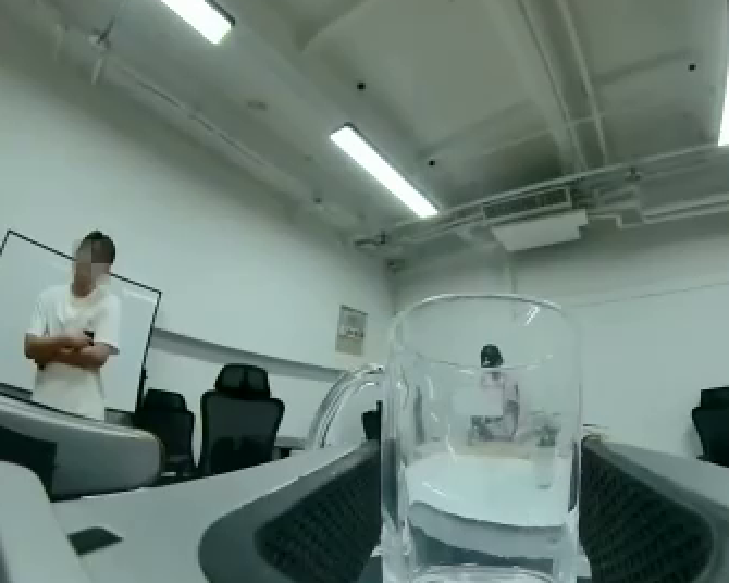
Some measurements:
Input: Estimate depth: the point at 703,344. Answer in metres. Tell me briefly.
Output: Roughly 1.85 m from the viewpoint.
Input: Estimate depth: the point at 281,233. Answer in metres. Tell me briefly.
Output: Roughly 3.63 m from the viewpoint.
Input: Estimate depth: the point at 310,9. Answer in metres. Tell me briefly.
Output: Roughly 1.99 m from the viewpoint.
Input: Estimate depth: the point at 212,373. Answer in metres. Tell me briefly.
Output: Roughly 2.99 m from the viewpoint.
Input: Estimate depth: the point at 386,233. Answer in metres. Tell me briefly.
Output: Roughly 3.85 m from the viewpoint.
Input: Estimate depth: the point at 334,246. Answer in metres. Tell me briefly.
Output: Roughly 4.13 m from the viewpoint.
